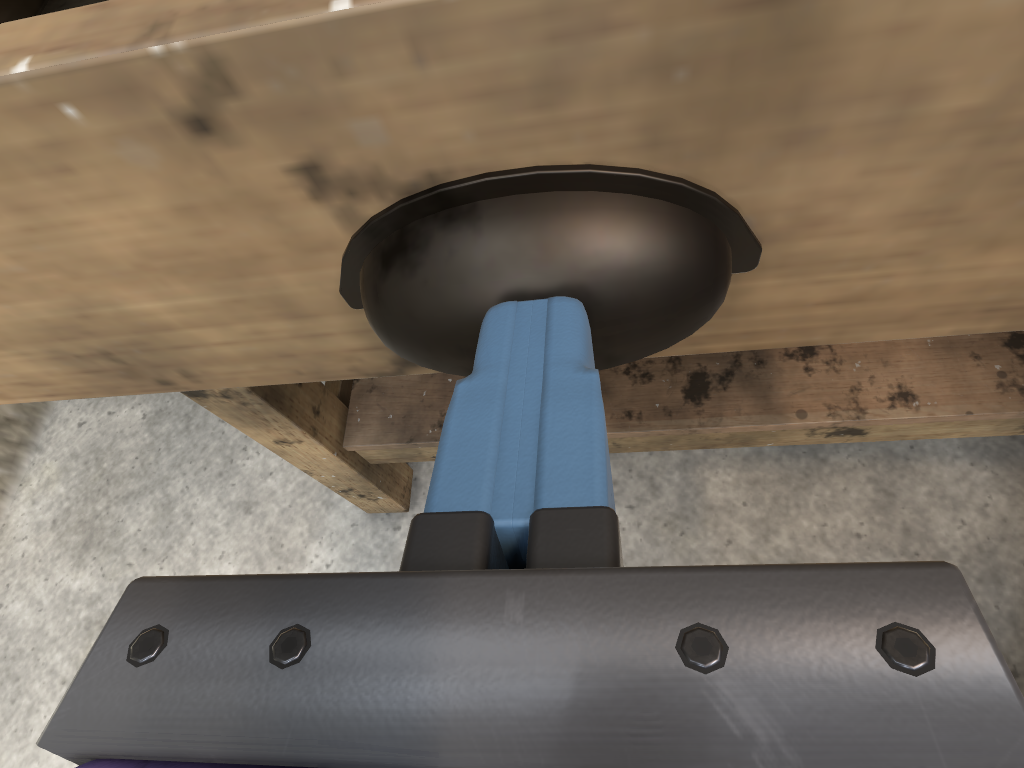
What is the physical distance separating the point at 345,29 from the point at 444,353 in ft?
0.216

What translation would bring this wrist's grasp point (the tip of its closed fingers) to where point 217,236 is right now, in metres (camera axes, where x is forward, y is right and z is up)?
(0.010, -0.076, 0.031)

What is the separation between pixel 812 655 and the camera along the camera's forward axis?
0.183 feet

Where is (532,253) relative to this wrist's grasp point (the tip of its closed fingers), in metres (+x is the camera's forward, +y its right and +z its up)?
(-0.009, -0.003, 0.023)

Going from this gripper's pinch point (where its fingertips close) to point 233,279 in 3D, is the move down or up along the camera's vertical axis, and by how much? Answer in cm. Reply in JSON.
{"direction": "up", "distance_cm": 2.4}

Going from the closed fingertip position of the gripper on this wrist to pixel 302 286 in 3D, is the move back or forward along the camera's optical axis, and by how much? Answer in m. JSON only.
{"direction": "forward", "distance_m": 0.027}

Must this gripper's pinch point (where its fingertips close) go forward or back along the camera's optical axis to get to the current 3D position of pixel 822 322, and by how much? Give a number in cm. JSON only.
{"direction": "forward", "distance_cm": 3.6}

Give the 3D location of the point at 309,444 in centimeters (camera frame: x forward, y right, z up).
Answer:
(68.1, -22.8, -6.8)

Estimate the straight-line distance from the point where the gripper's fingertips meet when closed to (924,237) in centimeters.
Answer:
9.0

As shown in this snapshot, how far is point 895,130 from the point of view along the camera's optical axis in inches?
4.34

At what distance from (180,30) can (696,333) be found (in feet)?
0.452

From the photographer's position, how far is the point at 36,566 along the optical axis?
3.363ft

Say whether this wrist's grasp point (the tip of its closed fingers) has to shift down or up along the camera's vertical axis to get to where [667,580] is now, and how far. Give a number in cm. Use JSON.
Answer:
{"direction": "down", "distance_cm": 2.4}

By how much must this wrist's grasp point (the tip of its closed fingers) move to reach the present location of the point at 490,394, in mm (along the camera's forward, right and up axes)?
(-32, -11, -5)

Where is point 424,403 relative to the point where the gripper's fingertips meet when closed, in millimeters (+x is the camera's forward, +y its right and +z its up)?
(602, -114, -27)

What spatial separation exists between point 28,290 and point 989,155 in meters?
0.227

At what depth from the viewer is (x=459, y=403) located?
9.9cm

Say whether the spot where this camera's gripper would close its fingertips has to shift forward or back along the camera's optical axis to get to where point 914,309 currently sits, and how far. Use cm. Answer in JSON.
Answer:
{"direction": "forward", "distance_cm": 2.9}

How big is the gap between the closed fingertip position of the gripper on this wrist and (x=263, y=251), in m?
0.075

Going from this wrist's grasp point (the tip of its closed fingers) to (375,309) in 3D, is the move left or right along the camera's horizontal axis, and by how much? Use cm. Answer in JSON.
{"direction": "left", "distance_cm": 4.0}
